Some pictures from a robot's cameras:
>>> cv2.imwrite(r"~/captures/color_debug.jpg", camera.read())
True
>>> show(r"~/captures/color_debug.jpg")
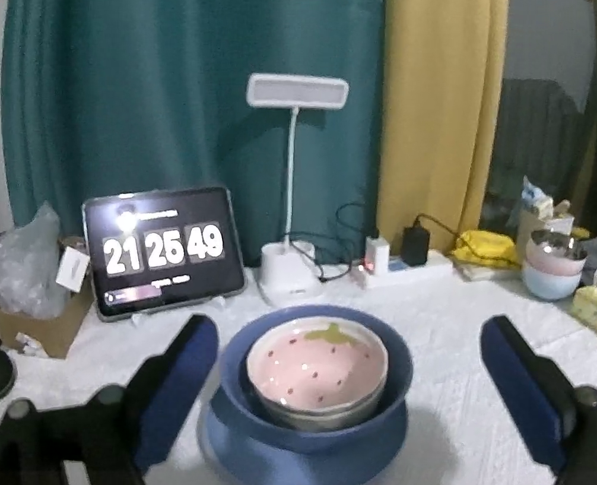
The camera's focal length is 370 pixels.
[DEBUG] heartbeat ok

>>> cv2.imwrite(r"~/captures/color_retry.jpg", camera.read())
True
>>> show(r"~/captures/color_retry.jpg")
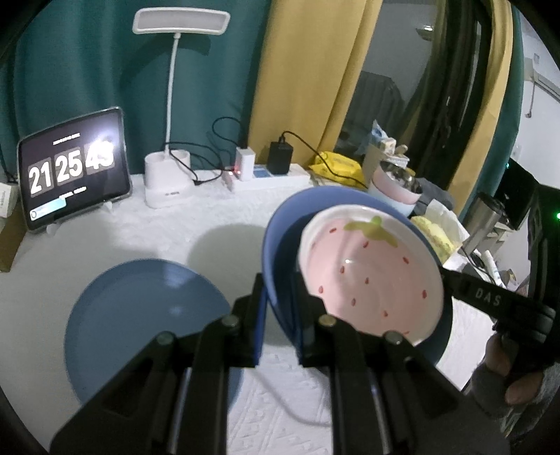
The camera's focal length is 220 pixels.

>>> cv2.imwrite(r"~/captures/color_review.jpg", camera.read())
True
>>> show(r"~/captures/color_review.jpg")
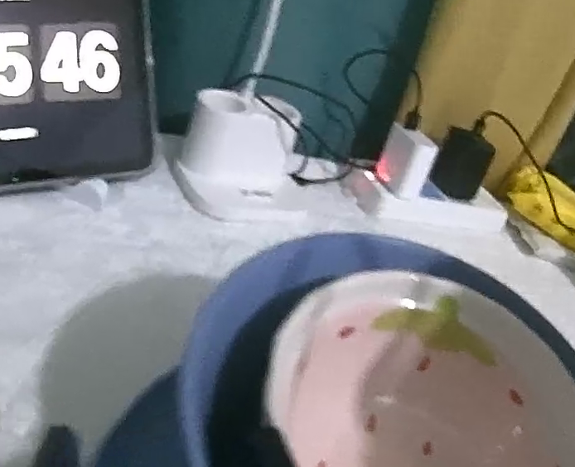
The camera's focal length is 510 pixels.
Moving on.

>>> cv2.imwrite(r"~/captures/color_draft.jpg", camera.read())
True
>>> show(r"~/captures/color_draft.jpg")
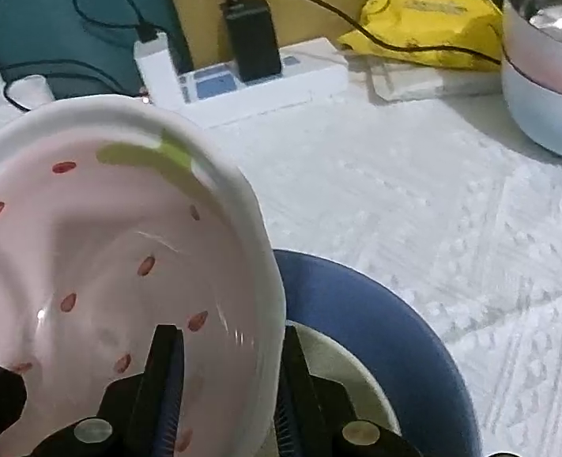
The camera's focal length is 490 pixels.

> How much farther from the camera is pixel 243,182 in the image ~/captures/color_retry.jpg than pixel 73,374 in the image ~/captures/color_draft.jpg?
27.2 centimetres
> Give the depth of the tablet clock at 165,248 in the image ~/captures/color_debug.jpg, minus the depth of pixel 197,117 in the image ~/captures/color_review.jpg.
14.7 centimetres
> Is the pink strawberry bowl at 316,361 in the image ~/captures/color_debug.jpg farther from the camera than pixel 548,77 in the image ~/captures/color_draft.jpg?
Yep
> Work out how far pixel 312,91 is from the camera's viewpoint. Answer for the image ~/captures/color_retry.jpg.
38.7 centimetres
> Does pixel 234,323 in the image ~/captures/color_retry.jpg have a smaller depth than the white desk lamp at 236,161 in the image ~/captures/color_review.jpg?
Yep
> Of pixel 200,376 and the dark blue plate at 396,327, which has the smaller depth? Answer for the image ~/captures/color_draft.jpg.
Pixel 200,376
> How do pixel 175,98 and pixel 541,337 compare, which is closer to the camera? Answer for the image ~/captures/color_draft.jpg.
Pixel 541,337
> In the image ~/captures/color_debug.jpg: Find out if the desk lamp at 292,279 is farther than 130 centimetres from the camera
Nope
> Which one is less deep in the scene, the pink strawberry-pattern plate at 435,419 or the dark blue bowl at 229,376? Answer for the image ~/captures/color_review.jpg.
The dark blue bowl
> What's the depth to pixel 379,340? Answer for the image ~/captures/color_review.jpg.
18.7 centimetres
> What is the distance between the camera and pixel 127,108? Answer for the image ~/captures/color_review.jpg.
35.9 centimetres
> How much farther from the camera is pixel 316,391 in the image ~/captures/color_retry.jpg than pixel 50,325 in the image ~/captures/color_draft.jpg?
2.2 centimetres
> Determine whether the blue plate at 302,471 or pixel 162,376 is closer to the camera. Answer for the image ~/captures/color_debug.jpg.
Pixel 162,376
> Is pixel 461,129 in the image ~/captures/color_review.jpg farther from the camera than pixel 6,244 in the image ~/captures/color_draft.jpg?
Yep
